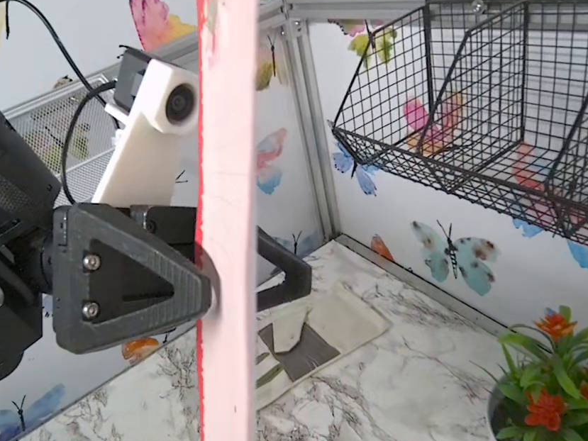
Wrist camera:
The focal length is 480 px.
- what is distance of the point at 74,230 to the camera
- Around 20.2 centimeters.
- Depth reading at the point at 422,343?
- Around 66.2 centimeters.
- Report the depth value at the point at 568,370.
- Around 38.7 centimeters.
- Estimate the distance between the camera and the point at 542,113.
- Around 49.2 centimeters.
